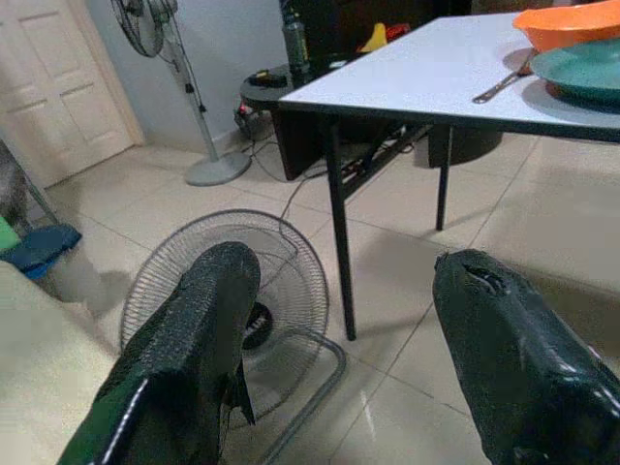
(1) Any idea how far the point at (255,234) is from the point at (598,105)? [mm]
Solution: About 602 mm apart.
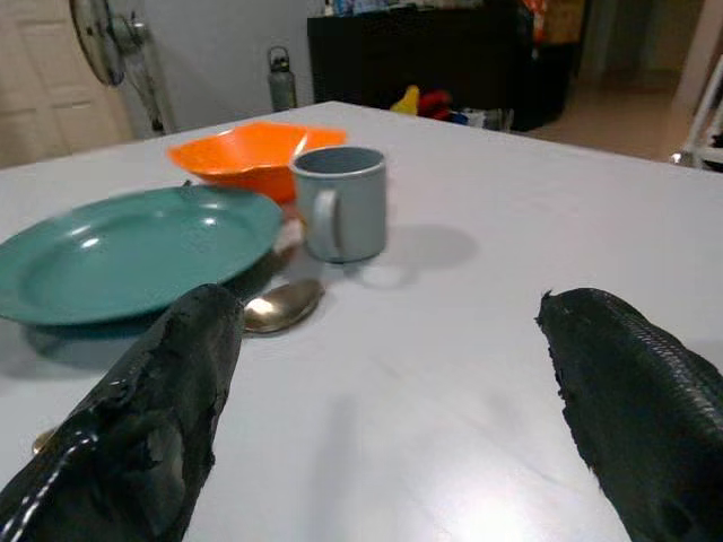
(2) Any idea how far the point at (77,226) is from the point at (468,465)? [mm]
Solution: About 395 mm apart.
